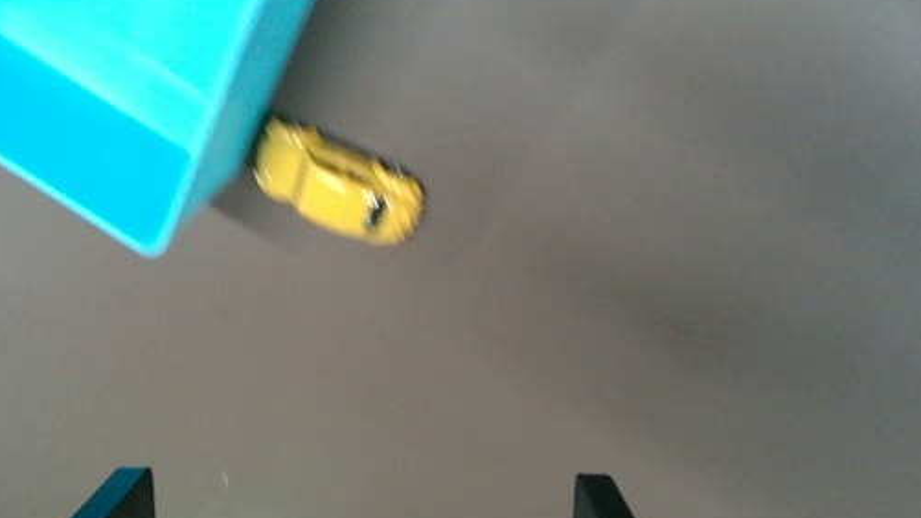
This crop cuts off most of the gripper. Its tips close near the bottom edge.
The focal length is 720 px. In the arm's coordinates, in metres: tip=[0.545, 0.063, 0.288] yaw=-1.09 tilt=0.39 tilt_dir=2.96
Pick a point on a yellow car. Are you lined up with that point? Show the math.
Yellow car: at (357, 195)
Spot straight below the gripper: (512, 165)
Error right in the image ≈ -0.088 m
Error up in the image ≈ -0.016 m
Image right, in the arm's axes = (cos(yaw), sin(yaw)) = (cos(-1.09), sin(-1.09)) = (0.462, -0.887)
Image up, in the arm's axes = (-sin(yaw), cos(yaw)) = (0.887, 0.462)
Move = error right × image right + error up × image up = -0.088 × (0.462, -0.887) + (-0.016) × (0.887, 0.462) = (-0.055, 0.071) m
New position = tip + move = (0.545, 0.063) + (-0.055, 0.071) = (0.490, 0.134) m
Length of the move = √((-0.055)² + 0.071²) = 0.090 m
Lined up (within 0.02 m)? 0.090 ≥ 0.02, so no
